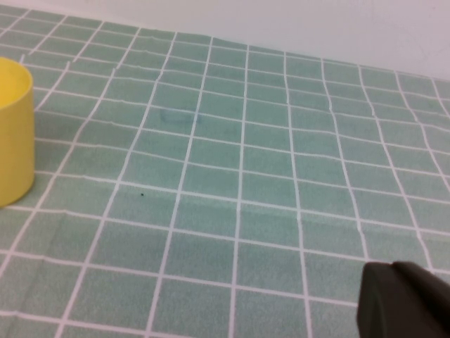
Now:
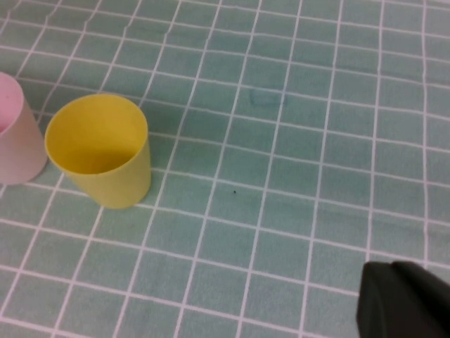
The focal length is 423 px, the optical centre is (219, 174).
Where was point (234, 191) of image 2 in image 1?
[141, 194]
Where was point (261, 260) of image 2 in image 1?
[176, 264]
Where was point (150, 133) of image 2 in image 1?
[38, 139]
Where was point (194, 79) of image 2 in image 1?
[98, 98]
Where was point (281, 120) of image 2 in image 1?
[195, 135]
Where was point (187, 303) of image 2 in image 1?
[69, 318]
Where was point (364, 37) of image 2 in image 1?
[271, 79]
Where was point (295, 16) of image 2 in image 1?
[205, 62]
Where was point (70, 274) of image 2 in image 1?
out of view
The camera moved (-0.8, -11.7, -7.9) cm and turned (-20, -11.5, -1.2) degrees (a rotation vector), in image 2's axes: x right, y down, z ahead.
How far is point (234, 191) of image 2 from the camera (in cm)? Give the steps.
Same point in image 1: (141, 194)
Lens distortion: small
Corrected for the turn = (141, 194) rotated by (20, 11.5, 1.2) degrees = (227, 42)
Parallax in y = 42 − 191 = -149 px
Pixels from centre = 42 − 174 = -132 px
Depth = (focal length × move down − pixels from centre × move ahead) / parallax = (423 × (-11.7) − (-132) × (-7.9)) / (-149) = (-4949.1 − 1042.8) / (-149) = -5991.9 / (-149) = 40.2 cm
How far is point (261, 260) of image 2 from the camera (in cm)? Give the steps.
Same point in image 1: (176, 264)
Lens distortion: small
Corrected for the turn = (176, 264) rotated by (20, 11.5, 1.2) degrees = (262, 114)
Parallax in y = 114 − 260 = -146 px
Pixels from centre = 114 − 174 = -60 px
Depth = (focal length × move down − pixels from centre × move ahead) / parallax = (423 × (-11.7) − (-60) × (-7.9)) / (-146) = (-4949.1 − 474) / (-146) = -5423.1 / (-146) = 37.1 cm
